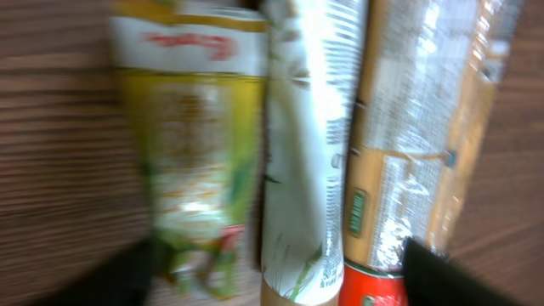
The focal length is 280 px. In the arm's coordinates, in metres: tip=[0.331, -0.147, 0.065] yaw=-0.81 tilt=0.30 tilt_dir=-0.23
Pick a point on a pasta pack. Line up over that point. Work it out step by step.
Pasta pack: pixel (425, 127)
Where the gripper would land: (253, 208)
Gap right in the image ~ 0.091 m
Gap up in the image ~ 0.032 m
Image right, in the arm's axes = (cos(yaw), sin(yaw)) = (cos(-0.81), sin(-0.81)) = (0.689, -0.724)
Image up, in the arm's axes = (-sin(yaw), cos(yaw)) = (0.724, 0.689)
Move = gap right * image right + gap up * image up = 0.091 * (0.689, -0.724) + 0.032 * (0.724, 0.689) = (0.086, -0.044) m
Target = tip + move = (0.331, -0.147) + (0.086, -0.044) = (0.417, -0.191) m
Distance to move = sqrt(0.086**2 + (-0.044)**2) = 0.097 m
Lined up to begin with (within 0.02 m)? 0.097 >= 0.02, so no
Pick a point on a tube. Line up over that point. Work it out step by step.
Tube: pixel (306, 144)
Where the gripper would land: (253, 208)
Gap right in the image ~ 0.022 m
Gap up in the image ~ 0.029 m
Image right, in the arm's axes = (cos(yaw), sin(yaw)) = (cos(-0.81), sin(-0.81)) = (0.689, -0.724)
Image up, in the arm's axes = (-sin(yaw), cos(yaw)) = (0.724, 0.689)
Move = gap right * image right + gap up * image up = 0.022 * (0.689, -0.724) + 0.029 * (0.724, 0.689) = (0.036, 0.004) m
Target = tip + move = (0.331, -0.147) + (0.036, 0.004) = (0.367, -0.143) m
Distance to move = sqrt(0.036**2 + 0.004**2) = 0.036 m
Lined up to begin with (within 0.02 m)? 0.036 >= 0.02, so no
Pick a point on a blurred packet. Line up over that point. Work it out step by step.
Blurred packet: pixel (191, 153)
Where the gripper would land: (253, 208)
Gap right in the image ~ -0.025 m
Gap up in the image ~ 0.029 m
Image right, in the arm's axes = (cos(yaw), sin(yaw)) = (cos(-0.81), sin(-0.81)) = (0.689, -0.724)
Image up, in the arm's axes = (-sin(yaw), cos(yaw)) = (0.724, 0.689)
Move = gap right * image right + gap up * image up = -0.025 * (0.689, -0.724) + 0.029 * (0.724, 0.689) = (0.004, 0.038) m
Target = tip + move = (0.331, -0.147) + (0.004, 0.038) = (0.335, -0.109) m
Distance to move = sqrt(0.004**2 + 0.038**2) = 0.038 m
Lined up to begin with (within 0.02 m)? 0.038 >= 0.02, so no
